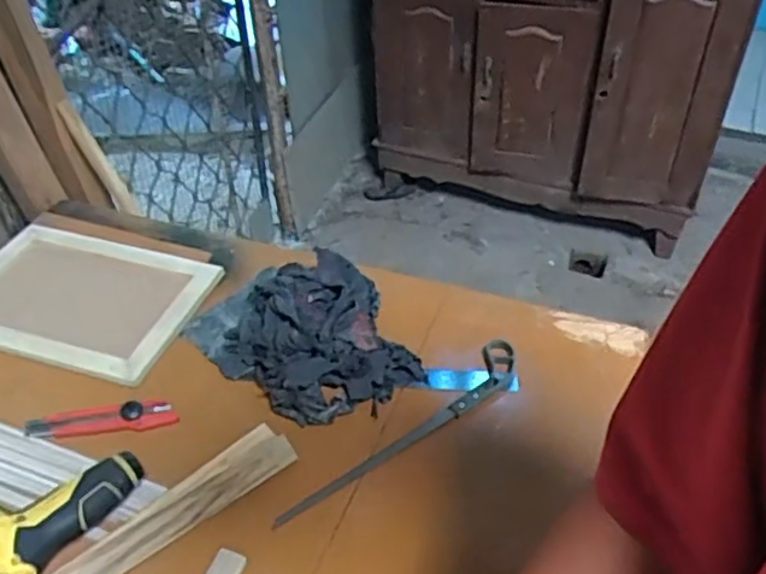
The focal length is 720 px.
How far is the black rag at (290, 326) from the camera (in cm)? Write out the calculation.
Opposite edges: (227, 378), (369, 278)
Physical span across the line of sight ≈ 19.9 cm
Apparent span = √((369 − 227)² + (378 − 278)²) = 174 px
Distance = focal length × physical span ÷ apparent span = 720 × 19.9 ÷ 174 = 82.3 cm
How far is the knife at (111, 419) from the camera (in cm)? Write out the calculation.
Opposite edges: (24, 427), (178, 414)
Physical span across the line of sight ≈ 16.0 cm
Apparent span = √((178 − 24)² + (427 − 414)²) = 155 px
Distance = focal length × physical span ÷ apparent span = 720 × 16.0 ÷ 155 = 74.3 cm
